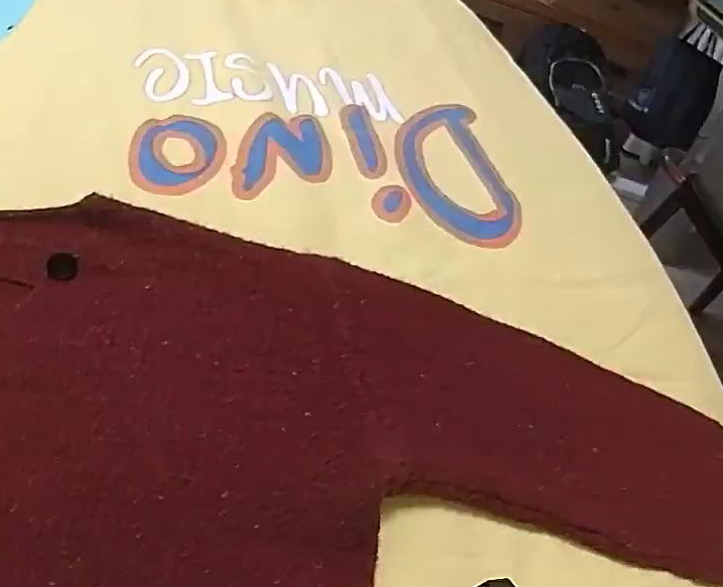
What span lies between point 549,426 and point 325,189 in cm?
25.4

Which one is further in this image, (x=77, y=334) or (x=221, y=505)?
(x=77, y=334)

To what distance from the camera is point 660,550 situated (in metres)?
0.38

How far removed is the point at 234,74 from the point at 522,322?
0.38m

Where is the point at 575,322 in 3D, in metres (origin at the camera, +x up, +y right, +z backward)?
(-0.019, 0.181, -0.504)

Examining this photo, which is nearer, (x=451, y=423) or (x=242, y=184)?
(x=451, y=423)

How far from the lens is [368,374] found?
384mm

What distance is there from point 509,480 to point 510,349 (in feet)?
0.32

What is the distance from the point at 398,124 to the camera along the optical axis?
62.9cm

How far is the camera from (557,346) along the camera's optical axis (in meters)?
0.46

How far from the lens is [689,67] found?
1.50 meters

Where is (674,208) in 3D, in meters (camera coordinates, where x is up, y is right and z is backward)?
(0.189, 0.636, -1.140)

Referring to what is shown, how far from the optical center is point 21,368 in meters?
0.32

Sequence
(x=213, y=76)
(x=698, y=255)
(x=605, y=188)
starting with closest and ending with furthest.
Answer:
(x=213, y=76) < (x=605, y=188) < (x=698, y=255)

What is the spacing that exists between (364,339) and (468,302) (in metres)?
0.11

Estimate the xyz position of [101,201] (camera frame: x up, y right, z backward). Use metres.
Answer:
(0.069, -0.178, -0.408)

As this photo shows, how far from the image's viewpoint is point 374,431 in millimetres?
362

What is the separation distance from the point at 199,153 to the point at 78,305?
194 mm

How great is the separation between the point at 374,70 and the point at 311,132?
7.42 inches

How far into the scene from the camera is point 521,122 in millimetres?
741

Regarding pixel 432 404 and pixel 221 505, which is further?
pixel 432 404

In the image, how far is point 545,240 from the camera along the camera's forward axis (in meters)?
0.57

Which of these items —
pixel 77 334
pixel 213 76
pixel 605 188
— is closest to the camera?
pixel 77 334
